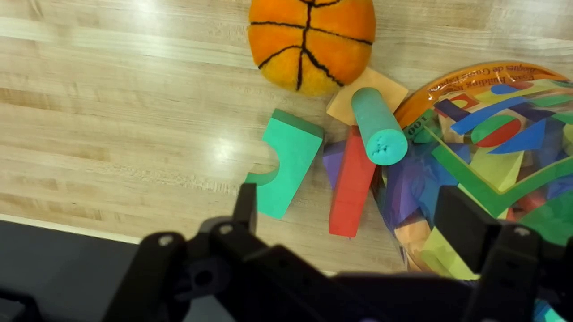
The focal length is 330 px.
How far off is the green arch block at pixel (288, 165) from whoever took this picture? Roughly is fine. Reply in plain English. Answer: The camera is 18 inches from the green arch block at pixel (288, 165).
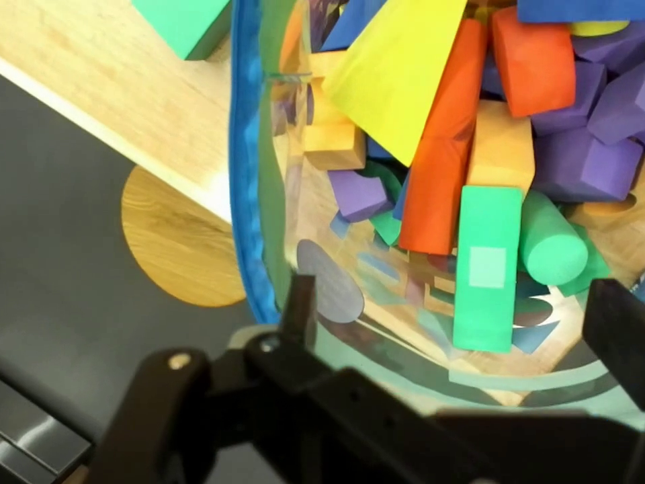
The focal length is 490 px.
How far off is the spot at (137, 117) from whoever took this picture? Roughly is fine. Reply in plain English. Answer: The camera is 22 inches from the spot at (137, 117).
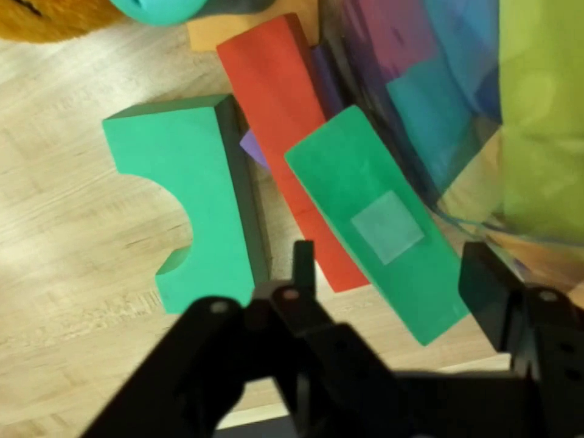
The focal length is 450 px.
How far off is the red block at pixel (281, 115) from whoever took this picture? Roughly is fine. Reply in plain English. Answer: The camera is 9 inches from the red block at pixel (281, 115).
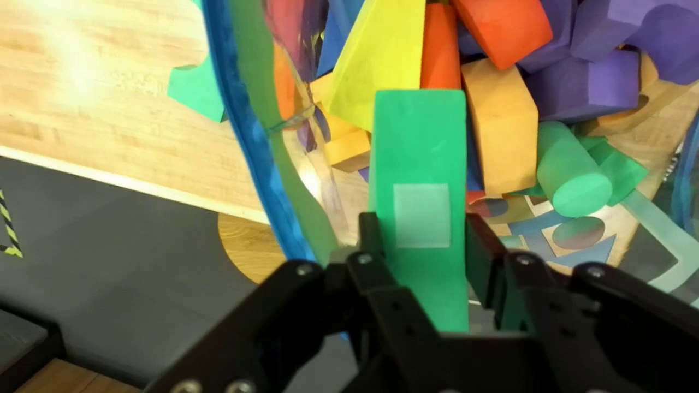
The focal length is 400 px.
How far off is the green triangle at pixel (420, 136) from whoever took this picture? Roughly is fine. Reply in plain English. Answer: The camera is 6 inches from the green triangle at pixel (420, 136).
